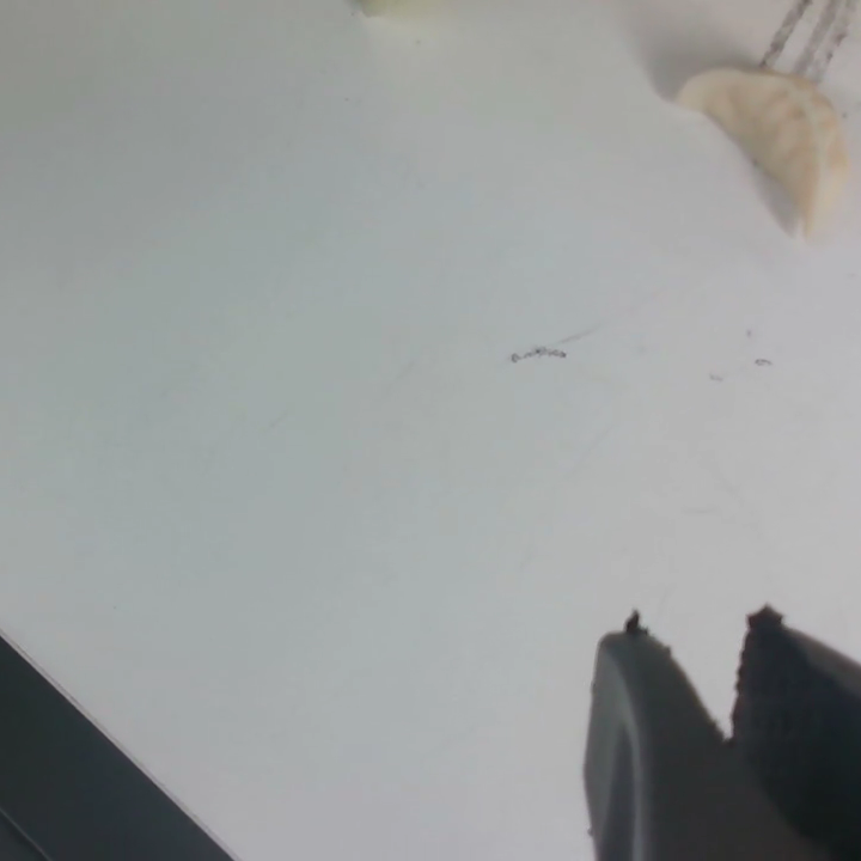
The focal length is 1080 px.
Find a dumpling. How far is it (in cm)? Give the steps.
Location: (770, 109)
Edges: (723, 69), (840, 191)
Span in the image = sqrt((840 - 723)^2 + (191 - 69)^2) = 169 px
Physical span ≈ 4.9 cm
Distance = focal length * physical span / span in the image = 1080 * 4.9 / 169 = 31.3 cm
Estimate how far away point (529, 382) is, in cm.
33.9
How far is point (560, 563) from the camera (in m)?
0.33
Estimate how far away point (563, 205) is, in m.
0.34
